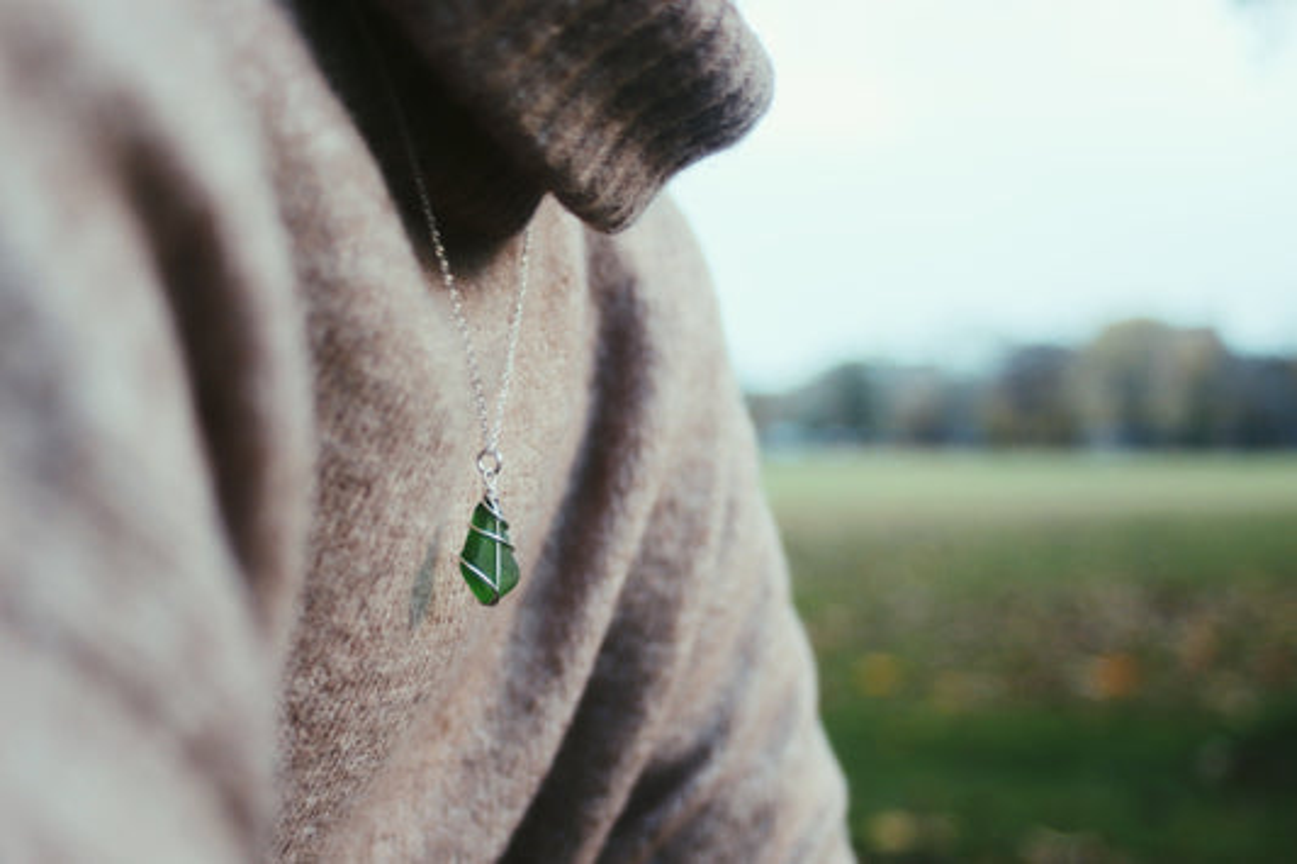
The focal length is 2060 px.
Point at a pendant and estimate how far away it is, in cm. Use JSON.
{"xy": [487, 553], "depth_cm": 47.0}
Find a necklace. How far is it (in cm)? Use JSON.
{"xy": [490, 461], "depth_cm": 50.4}
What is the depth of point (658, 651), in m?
0.601
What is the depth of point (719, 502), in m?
0.622
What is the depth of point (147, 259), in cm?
33.7
